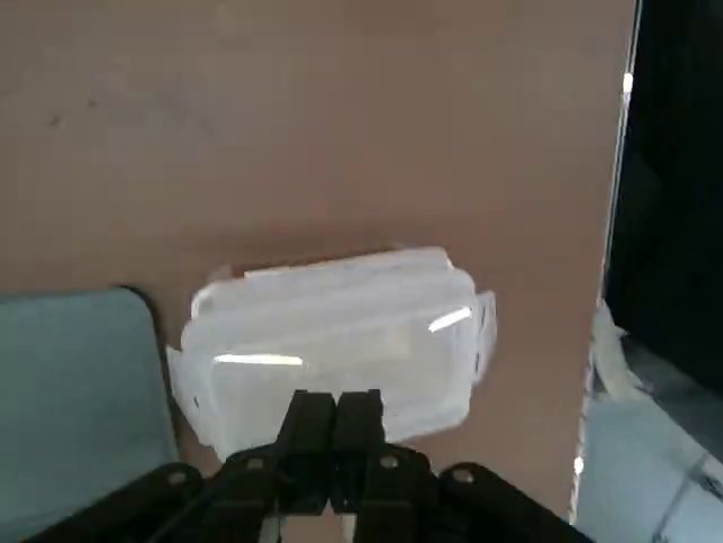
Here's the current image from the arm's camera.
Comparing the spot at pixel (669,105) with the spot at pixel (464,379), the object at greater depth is the spot at pixel (669,105).
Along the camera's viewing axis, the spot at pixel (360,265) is 34 cm out.
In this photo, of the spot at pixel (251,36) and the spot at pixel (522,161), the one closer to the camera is the spot at pixel (251,36).
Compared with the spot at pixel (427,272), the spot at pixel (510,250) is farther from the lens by 17 cm.
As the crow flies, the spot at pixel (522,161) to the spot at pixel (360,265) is 27 cm.
